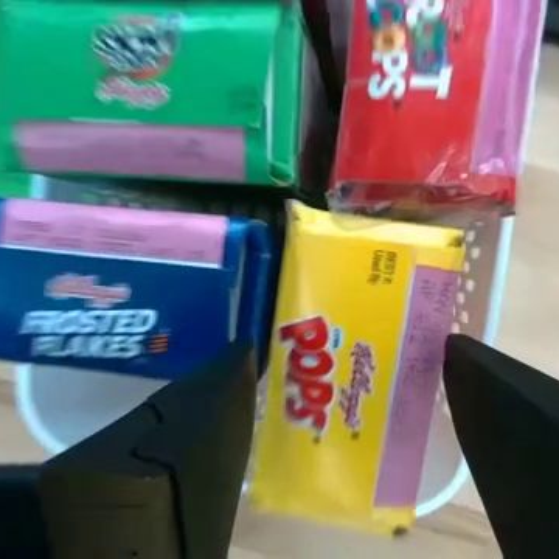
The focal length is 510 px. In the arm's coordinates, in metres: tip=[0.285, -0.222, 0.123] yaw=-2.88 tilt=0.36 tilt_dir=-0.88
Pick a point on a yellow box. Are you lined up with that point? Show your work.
Yellow box: at (345, 357)
Where the gripper would land: (363, 364)
Offset right in the image ≈ -0.004 m
Offset up in the image ≈ 0.002 m
Image right, in the arm's axes = (cos(yaw), sin(yaw)) = (cos(-2.88), sin(-2.88)) = (-0.966, -0.259)
Image up, in the arm's axes = (-sin(yaw), cos(yaw)) = (0.259, -0.966)
Move = offset right * image right + offset up * image up = -0.004 * (-0.966, -0.259) + 0.002 * (0.259, -0.966) = (0.004, -0.001) m
New position = tip + move = (0.285, -0.222) + (0.004, -0.001) = (0.289, -0.223) m
Length of the move = sqrt(0.004^2 + (-0.001)^2) = 0.004 m
Lined up (within 0.02 m)? 0.004 < 0.02, so yes
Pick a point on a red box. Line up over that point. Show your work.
Red box: at (418, 93)
Where the gripper would land: (363, 364)
Offset right in the image ≈ 0.011 m
Offset up in the image ≈ 0.059 m
Image right, in the arm's axes = (cos(yaw), sin(yaw)) = (cos(-2.88), sin(-2.88)) = (-0.966, -0.259)
Image up, in the arm's axes = (-sin(yaw), cos(yaw)) = (0.259, -0.966)
Move = offset right * image right + offset up * image up = 0.011 * (-0.966, -0.259) + 0.059 * (0.259, -0.966) = (0.005, -0.060) m
New position = tip + move = (0.285, -0.222) + (0.005, -0.060) = (0.290, -0.282) m
Length of the move = sqrt(0.005^2 + (-0.060)^2) = 0.060 m
Lined up before the move (within 0.02 m)? 0.060 >= 0.02, so no
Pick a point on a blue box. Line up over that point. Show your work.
Blue box: at (107, 288)
Where the gripper would land: (363, 364)
Offset right in the image ≈ -0.058 m
Offset up in the image ≈ 0.016 m
Image right, in the arm's axes = (cos(yaw), sin(yaw)) = (cos(-2.88), sin(-2.88)) = (-0.966, -0.259)
Image up, in the arm's axes = (-sin(yaw), cos(yaw)) = (0.259, -0.966)
Move = offset right * image right + offset up * image up = -0.058 * (-0.966, -0.259) + 0.016 * (0.259, -0.966) = (0.060, 0.000) m
New position = tip + move = (0.285, -0.222) + (0.060, 0.000) = (0.345, -0.222) m
Length of the move = sqrt(0.060^2 + 0.000^2) = 0.060 m
Lined up before the move (within 0.02 m)? 0.060 >= 0.02, so no
